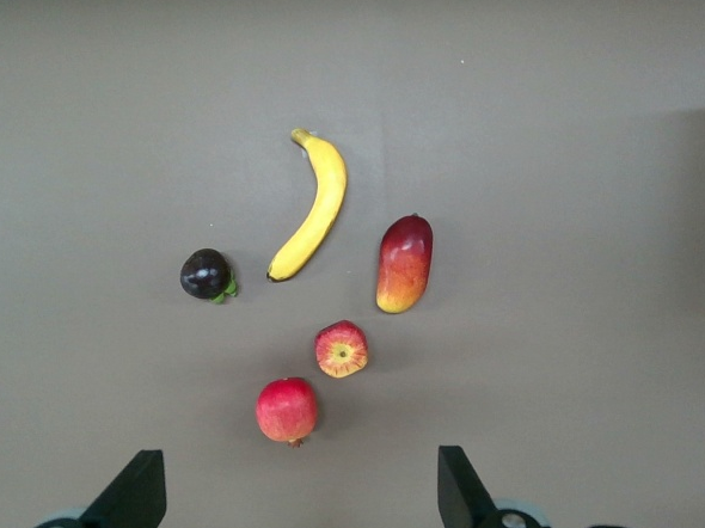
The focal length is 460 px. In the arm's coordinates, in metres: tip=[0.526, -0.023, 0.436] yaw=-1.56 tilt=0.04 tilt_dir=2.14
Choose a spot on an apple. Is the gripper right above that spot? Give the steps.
Apple: pixel (341, 348)
Spot straight below the gripper: (336, 294)
Offset right in the image ≈ 0.005 m
Offset up in the image ≈ -0.057 m
Image right, in the arm's axes = (cos(yaw), sin(yaw)) = (cos(-1.56), sin(-1.56)) = (0.011, -1.000)
Image up, in the arm's axes = (-sin(yaw), cos(yaw)) = (1.000, 0.011)
Move = offset right × image right + offset up × image up = 0.005 × (0.011, -1.000) + (-0.057) × (1.000, 0.011) = (-0.057, -0.006) m
New position = tip + move = (0.526, -0.023) + (-0.057, -0.006) = (0.469, -0.029) m
Length of the move = √((-0.057)² + (-0.006)²) = 0.057 m
Lined up (within 0.02 m)? 0.057 ≥ 0.02, so no
